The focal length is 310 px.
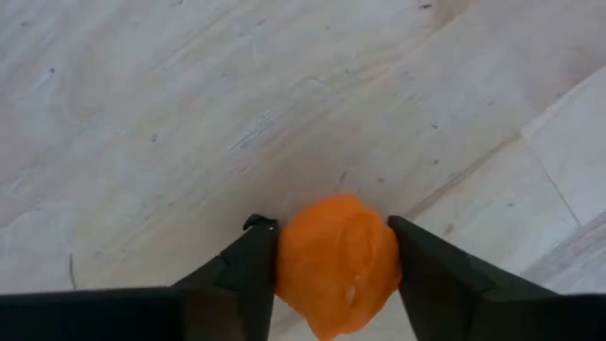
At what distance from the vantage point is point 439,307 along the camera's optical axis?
7.2 cm

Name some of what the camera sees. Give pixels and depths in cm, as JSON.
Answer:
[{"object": "small round orange fruit", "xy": [337, 265], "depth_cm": 8.1}]

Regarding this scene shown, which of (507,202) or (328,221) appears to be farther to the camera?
(507,202)

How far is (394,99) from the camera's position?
4.15 inches

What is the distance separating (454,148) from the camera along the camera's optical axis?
10.8cm

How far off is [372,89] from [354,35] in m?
0.02

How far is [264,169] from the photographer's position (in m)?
0.11

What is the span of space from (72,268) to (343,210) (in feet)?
0.32

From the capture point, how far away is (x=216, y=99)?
0.10 metres

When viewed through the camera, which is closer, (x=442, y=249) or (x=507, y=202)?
(x=442, y=249)

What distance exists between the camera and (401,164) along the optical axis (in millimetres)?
108

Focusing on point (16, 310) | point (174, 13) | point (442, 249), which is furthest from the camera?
point (174, 13)

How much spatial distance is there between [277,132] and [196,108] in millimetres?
28

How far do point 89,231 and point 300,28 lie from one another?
100mm

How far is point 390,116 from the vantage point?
0.348ft

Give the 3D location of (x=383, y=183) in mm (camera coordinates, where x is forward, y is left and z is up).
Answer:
(108, -27, -3)

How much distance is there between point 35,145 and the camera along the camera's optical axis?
0.333 ft

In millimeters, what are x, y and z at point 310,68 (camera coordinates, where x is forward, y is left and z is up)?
(103, -2, 35)
